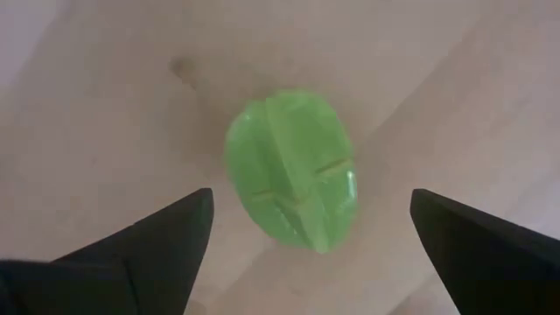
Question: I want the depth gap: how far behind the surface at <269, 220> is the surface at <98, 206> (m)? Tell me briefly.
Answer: 0.023 m behind.

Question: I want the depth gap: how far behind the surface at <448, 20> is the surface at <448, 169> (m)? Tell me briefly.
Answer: 0.025 m behind.

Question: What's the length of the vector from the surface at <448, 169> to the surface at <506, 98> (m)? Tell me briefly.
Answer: 0.045 m

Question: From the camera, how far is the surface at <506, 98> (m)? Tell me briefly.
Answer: Estimated at 0.146 m.

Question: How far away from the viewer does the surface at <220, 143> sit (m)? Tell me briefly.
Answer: It's roughly 0.139 m from the lens.

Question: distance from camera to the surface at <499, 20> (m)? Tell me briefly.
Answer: Close to 0.133 m.

